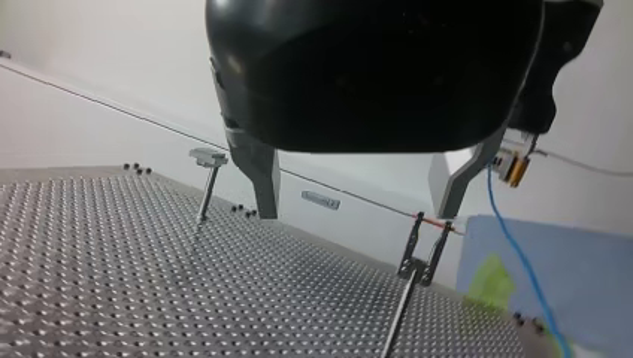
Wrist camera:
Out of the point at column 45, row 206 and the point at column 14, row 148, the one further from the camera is the point at column 14, row 148.
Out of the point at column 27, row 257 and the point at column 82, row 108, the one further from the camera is the point at column 82, row 108.
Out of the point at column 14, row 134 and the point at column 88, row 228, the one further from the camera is the point at column 14, row 134.
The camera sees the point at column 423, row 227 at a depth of 1.23 meters.
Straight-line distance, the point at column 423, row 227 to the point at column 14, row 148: 1.44 meters.
